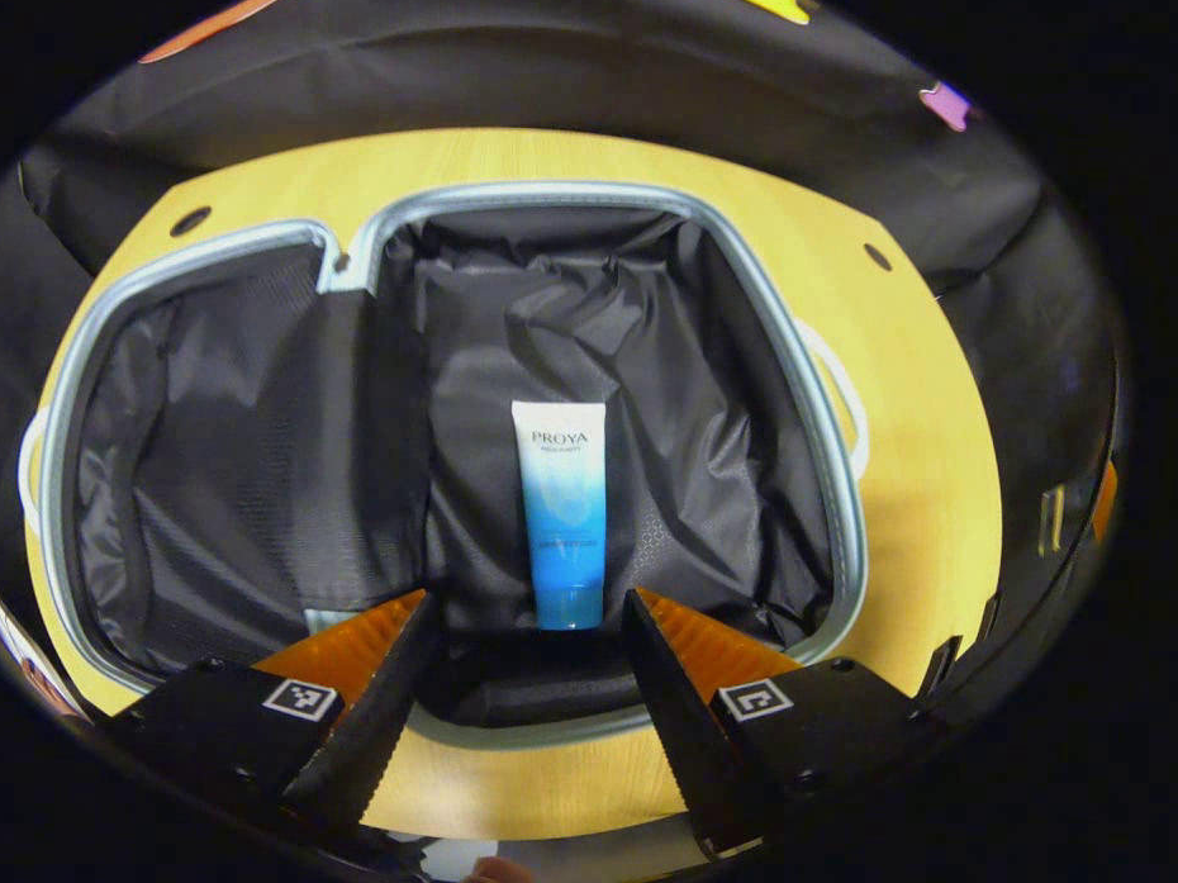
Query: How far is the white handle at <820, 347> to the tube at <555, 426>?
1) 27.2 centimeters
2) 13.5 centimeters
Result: 1
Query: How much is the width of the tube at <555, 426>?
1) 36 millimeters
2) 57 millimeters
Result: 1
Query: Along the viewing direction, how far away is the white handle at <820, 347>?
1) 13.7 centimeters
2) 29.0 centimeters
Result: 2
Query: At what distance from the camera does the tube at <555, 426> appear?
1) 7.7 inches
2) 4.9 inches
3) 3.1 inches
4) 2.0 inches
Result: 1
